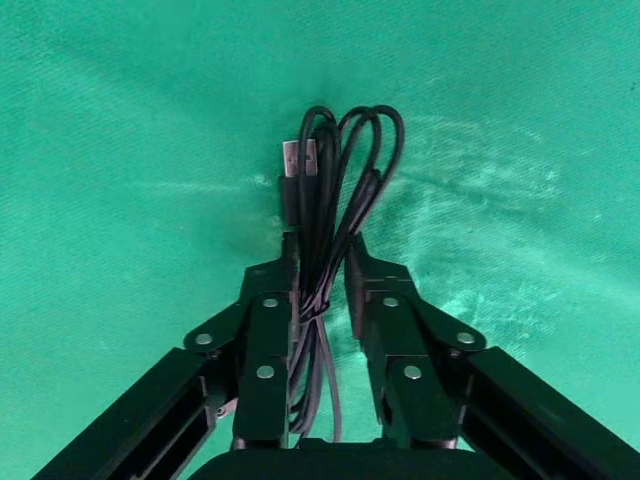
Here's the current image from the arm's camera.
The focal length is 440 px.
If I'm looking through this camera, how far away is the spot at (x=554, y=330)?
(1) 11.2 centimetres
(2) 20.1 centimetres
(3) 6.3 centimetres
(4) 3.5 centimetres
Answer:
(2) 20.1 centimetres
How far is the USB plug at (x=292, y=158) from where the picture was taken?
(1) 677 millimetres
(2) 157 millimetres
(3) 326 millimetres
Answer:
(2) 157 millimetres
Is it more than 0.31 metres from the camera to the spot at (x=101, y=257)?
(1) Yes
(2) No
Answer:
(2) No
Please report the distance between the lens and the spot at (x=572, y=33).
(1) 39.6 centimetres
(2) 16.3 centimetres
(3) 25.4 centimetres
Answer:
(2) 16.3 centimetres
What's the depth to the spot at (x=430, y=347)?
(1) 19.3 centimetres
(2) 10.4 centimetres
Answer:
(2) 10.4 centimetres
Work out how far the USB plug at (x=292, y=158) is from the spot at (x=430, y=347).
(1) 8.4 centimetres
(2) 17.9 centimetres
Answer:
(1) 8.4 centimetres
